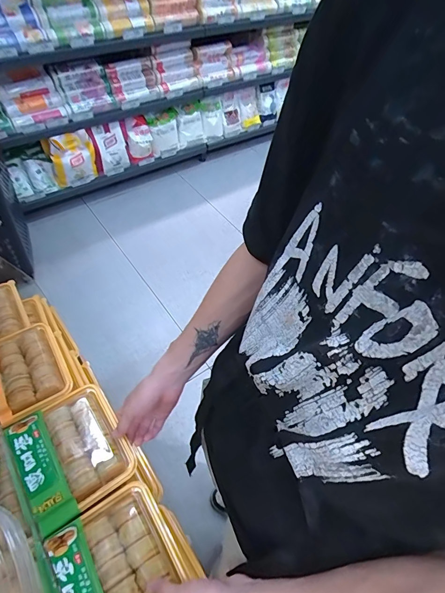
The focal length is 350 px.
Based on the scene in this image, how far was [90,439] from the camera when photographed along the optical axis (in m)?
0.499

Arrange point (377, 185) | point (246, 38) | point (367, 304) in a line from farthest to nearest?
point (246, 38)
point (367, 304)
point (377, 185)

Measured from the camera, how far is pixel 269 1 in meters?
1.661

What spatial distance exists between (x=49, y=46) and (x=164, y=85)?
23.37 inches

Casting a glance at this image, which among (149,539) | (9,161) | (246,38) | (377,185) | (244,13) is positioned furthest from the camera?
(246,38)

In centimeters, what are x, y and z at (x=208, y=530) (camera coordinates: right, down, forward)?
(-4.4, 71.5, 106.3)

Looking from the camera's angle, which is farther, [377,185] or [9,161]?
[9,161]

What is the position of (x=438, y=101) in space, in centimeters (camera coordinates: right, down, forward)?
(10.4, -9.4, 16.7)

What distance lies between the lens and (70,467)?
1.572 feet

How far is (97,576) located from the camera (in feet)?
1.339

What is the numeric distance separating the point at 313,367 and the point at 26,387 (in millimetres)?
470

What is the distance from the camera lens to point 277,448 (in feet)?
1.039

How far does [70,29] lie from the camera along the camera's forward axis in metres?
1.154

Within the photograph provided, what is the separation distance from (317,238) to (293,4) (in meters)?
2.091

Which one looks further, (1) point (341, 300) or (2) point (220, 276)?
(2) point (220, 276)

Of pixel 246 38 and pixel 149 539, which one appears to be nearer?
pixel 149 539

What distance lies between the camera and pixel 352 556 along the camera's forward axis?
0.309m

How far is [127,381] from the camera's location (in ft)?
4.185

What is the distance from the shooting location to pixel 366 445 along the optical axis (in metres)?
0.206

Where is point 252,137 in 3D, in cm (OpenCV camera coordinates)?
(18.5, -97.8, 213.2)

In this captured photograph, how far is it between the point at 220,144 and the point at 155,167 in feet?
1.436

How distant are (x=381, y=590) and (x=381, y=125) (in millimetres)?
333

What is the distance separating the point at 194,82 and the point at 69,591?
1.901m
